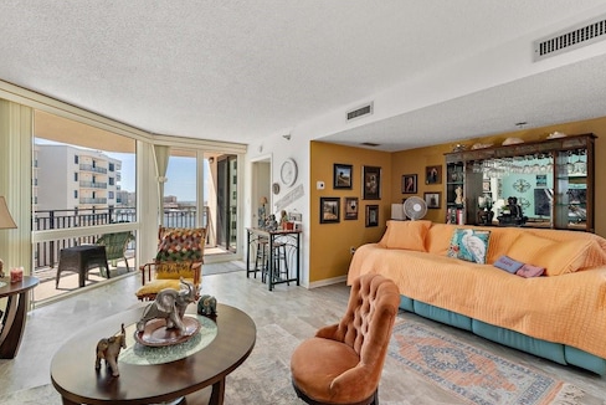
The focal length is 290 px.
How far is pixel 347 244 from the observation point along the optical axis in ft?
16.5

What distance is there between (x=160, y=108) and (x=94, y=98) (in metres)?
0.76

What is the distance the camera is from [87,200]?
3.98m

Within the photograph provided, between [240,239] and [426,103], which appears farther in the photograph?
[240,239]

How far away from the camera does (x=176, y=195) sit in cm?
560

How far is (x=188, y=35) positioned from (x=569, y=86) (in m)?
3.08

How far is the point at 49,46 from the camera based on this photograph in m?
2.21

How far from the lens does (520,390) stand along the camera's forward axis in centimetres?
220

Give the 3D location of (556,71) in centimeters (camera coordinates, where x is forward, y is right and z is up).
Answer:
(234, 182, 95)

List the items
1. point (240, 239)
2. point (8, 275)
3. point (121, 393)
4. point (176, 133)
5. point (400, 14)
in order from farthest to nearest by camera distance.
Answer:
point (240, 239) → point (176, 133) → point (8, 275) → point (400, 14) → point (121, 393)

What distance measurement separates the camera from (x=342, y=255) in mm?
4977

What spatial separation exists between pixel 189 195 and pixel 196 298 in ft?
14.0

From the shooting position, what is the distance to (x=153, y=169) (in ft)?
17.0

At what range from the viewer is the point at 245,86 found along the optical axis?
314 centimetres

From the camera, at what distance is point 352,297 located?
77.1 inches

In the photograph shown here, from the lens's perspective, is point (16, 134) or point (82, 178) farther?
point (82, 178)

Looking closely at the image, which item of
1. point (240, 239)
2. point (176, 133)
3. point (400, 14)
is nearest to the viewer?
point (400, 14)

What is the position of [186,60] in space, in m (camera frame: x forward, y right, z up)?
(2.51, -1.05, 1.26)

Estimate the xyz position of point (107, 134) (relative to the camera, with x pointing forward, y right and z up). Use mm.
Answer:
(4283, -3106, 1061)

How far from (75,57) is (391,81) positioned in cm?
301

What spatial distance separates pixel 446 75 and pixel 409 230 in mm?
2135

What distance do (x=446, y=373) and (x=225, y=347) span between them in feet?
6.11

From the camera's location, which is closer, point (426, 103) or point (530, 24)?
point (530, 24)
